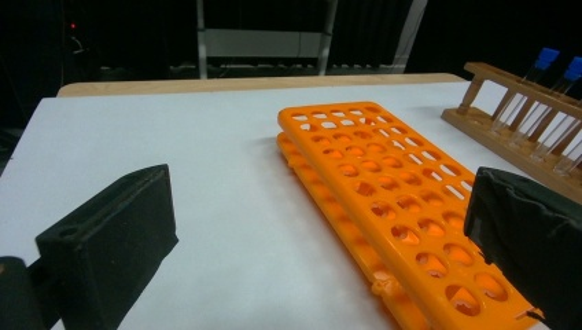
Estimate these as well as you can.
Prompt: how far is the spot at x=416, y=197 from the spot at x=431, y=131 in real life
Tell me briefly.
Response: ~240mm

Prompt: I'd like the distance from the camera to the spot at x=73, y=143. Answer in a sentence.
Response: The camera is 295mm from the spot at x=73, y=143.

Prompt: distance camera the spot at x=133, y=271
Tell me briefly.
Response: Close to 68mm.

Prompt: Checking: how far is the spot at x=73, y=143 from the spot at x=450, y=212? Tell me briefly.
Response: approx 344mm

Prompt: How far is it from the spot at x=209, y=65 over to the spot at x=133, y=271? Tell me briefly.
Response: roughly 2270mm

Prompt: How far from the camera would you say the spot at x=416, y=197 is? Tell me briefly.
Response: About 215mm.

